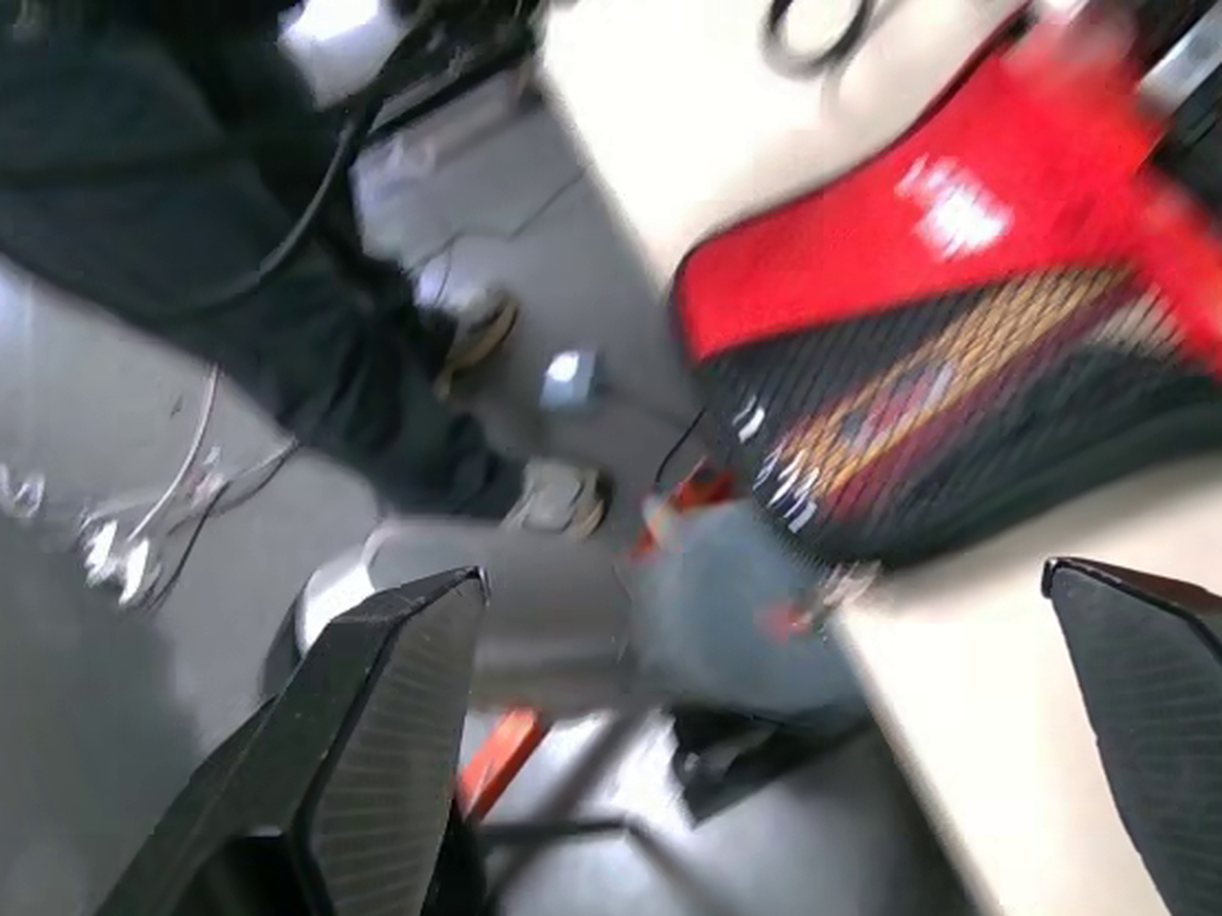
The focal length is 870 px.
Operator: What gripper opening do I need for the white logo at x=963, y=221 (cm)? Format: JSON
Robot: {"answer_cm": 2.2}
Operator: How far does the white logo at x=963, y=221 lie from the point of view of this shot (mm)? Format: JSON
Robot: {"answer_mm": 231}
